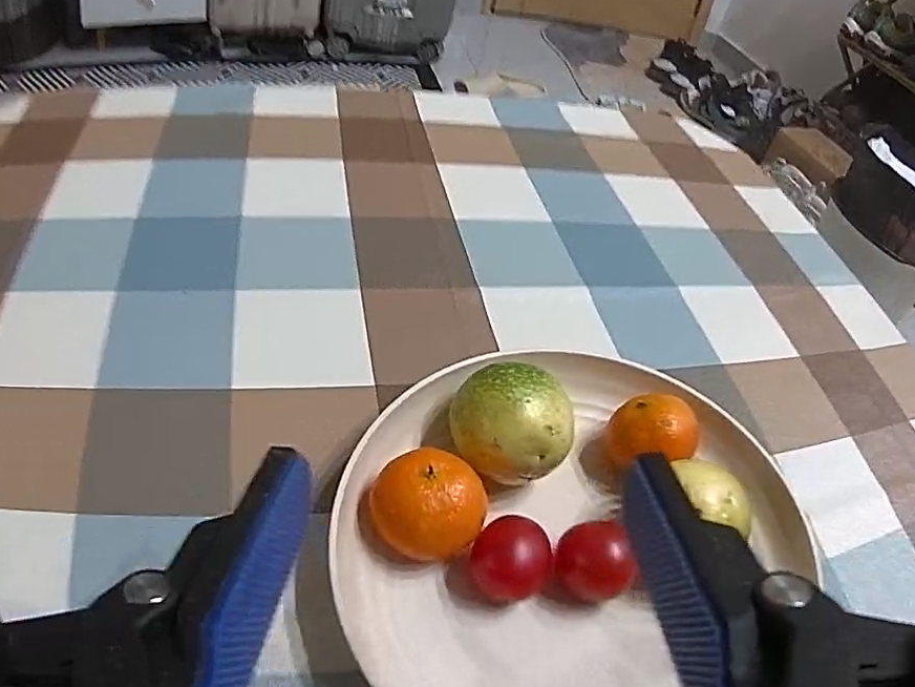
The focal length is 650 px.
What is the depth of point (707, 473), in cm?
22.5
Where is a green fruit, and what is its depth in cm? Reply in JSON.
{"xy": [511, 414], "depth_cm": 23.5}
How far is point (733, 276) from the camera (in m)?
0.421
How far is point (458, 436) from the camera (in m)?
0.247
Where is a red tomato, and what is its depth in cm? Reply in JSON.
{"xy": [592, 556], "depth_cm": 21.5}
